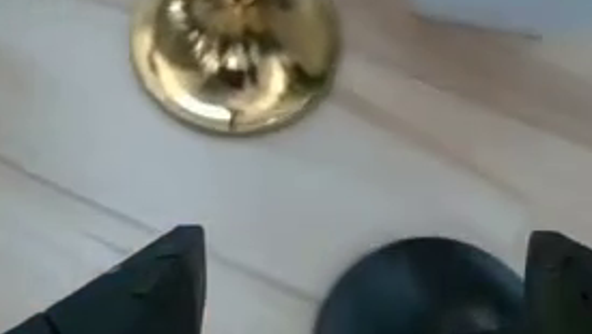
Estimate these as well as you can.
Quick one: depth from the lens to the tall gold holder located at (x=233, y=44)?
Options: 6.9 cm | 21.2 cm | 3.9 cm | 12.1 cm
21.2 cm
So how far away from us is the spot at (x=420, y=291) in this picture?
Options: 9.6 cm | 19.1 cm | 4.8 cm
19.1 cm
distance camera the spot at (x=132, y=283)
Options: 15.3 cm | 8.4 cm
8.4 cm
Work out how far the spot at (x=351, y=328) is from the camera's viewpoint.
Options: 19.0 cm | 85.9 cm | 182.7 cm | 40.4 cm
19.0 cm
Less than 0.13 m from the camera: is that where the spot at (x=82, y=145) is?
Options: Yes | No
No
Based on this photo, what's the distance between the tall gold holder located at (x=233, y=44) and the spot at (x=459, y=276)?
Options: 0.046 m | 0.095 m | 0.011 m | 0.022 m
0.095 m
